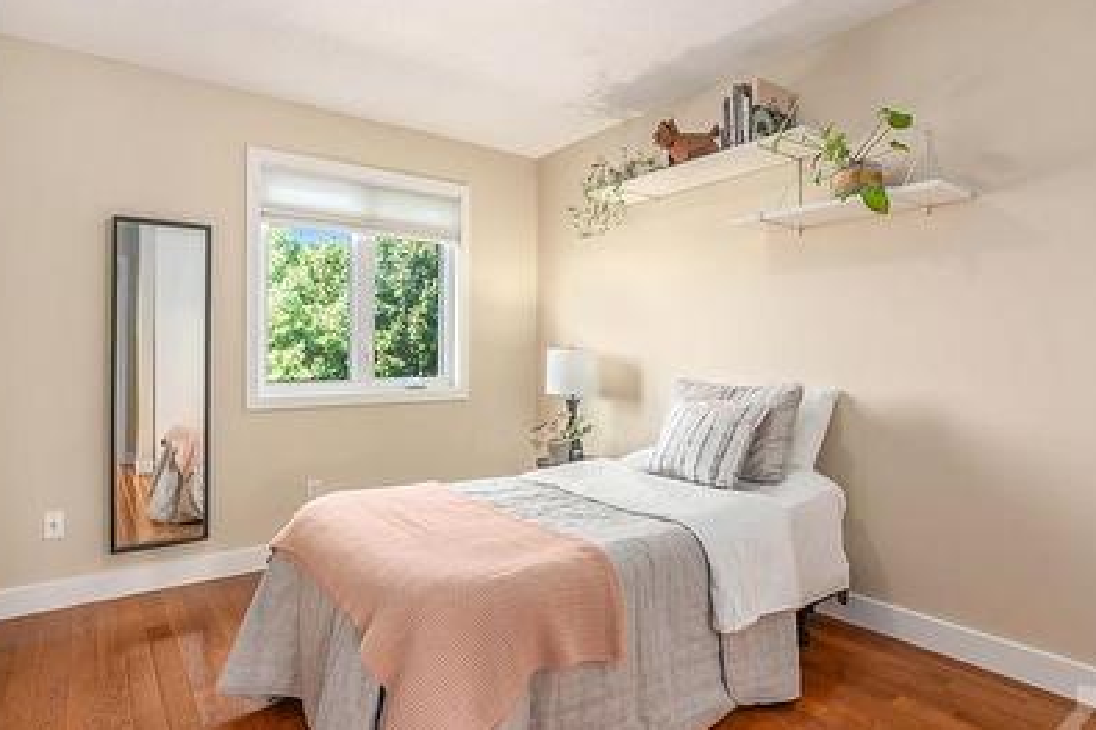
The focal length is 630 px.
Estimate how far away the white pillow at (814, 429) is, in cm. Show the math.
Edge pixels: (822, 386), (801, 470)
Real size ≈ 36.6 cm
Size in pixels = sqrt((822 - 801)^2 + (470 - 386)^2) = 87 px
Depth = focal length * real size / size in pixels = 630 * 36.6 / 87 = 265.0 cm
